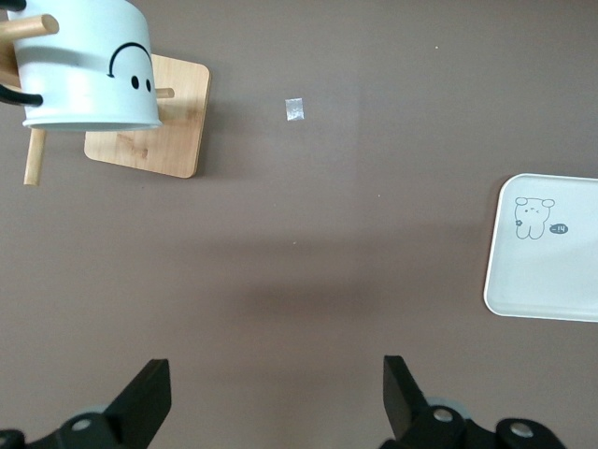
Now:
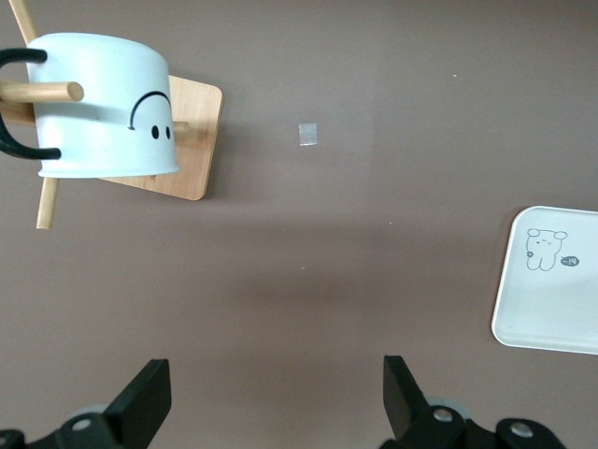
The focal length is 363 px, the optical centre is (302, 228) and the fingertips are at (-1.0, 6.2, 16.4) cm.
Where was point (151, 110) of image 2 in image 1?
[130, 60]
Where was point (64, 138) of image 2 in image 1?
[45, 85]
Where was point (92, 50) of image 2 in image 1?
out of view
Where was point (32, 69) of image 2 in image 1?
[12, 16]
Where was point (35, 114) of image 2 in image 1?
[17, 63]
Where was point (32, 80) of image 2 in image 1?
[10, 20]
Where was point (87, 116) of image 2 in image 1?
[67, 62]
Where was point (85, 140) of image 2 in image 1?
[66, 86]
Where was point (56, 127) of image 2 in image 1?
[38, 74]
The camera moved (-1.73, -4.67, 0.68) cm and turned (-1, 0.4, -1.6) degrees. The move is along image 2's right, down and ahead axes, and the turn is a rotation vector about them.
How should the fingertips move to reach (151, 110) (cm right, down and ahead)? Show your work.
Same point in image 1: (130, 60)
Lens distortion: small
Corrected for the turn = (130, 60) rotated by (1, -0.4, 1.6) degrees = (130, 47)
Disparity in y = 47 - 110 = -63 px
Pixels from centre = 47 - 228 = -181 px
Depth = (focal length · move down - pixels from centre · move ahead) / disparity = (363 · (-4.67) - (-181) · 0.68) / (-63) = (-1695.21 - (-123.08)) / (-63) = -1572.13 / (-63) = 25.0 cm
Right of the camera = (x - centre x) · depth / focal length = (151 - 302) · 25.0 / 363 = -10.4 cm
Down from the camera = (y - centre y) · depth / focal length = (110 - 228) · 25.0 / 363 = -8.1 cm
Offset = (right, down, depth) - fingertips = (-10.4, -8.1, 25.0) - (-1.0, 6.2, 16.4) = (-9.4, -14.3, 8.6) cm
Between the fingers? no
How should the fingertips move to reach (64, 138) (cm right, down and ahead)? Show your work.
Same point in image 1: (45, 85)
Lens distortion: small
Corrected for the turn = (45, 85) rotated by (1, -0.4, 1.6) degrees = (44, 70)
Disparity in y = 70 - 138 = -68 px
Pixels from centre = 70 - 228 = -158 px
Depth = (focal length · move down - pixels from centre · move ahead) / disparity = (363 · (-4.67) - (-158) · 0.68) / (-68) = (-1695.21 - (-107.44)) / (-68) = -1587.77 / (-68) = 23.3 cm
Right of the camera ≈ -15.4 cm
Down from the camera ≈ -5.8 cm
Offset = (right, down, depth) - fingertips = (-15.4, -5.8, 23.3) - (-1.0, 6.2, 16.4) = (-14.4, -12.0, 6.9) cm
Between the fingers? no
